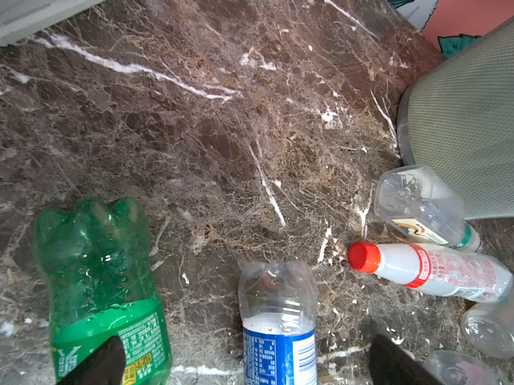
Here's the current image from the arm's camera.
To pass between the red-capped bottle near column 434, row 272 and the blue-label bottle near column 277, row 361 without going around either, which side of the red-capped bottle near column 434, row 272 should the fingers skim past, left or right?

left

Slicing the image top to bottom at a point between the blue-label bottle near column 277, row 361 and the green bottle near column 99, row 268, would the blue-label bottle near column 277, row 361 be in the left or right half?

right

Sliding the stapler away from the red-capped bottle near column 434, row 272? Push it right or left, as the camera sees it?

left

Pulled directly away from the camera, would the blue-label bottle near column 277, row 361 lead the way ahead of the red-capped bottle near column 434, row 272?

no

If one arm comes in from the left edge of the photo and another from the right, which arm is farther from the stapler, right or left?

right

To push the green bottle near column 99, row 268 away from the gripper, which side of it should your hand go on, left or right, as seen from the camera?

right

